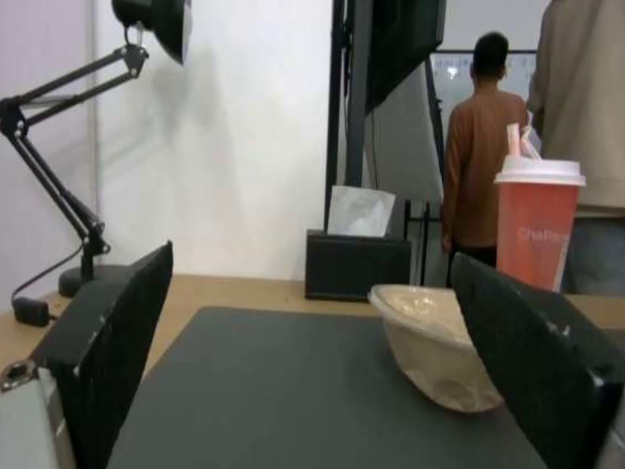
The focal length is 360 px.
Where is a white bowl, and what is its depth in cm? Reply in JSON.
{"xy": [431, 344], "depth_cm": 31.6}
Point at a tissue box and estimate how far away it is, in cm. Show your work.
Position in the image: (344, 266)
Opposite edges: (306, 264), (409, 271)
Size in the image = sqrt((409 - 306)^2 + (271 - 264)^2) = 103 px
Actual size: about 19.3 cm
Depth = focal length * actual size / size in the image = 360 * 19.3 / 103 = 67.5 cm
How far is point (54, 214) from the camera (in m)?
0.825
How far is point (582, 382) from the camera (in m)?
0.080
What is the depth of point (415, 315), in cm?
45.5
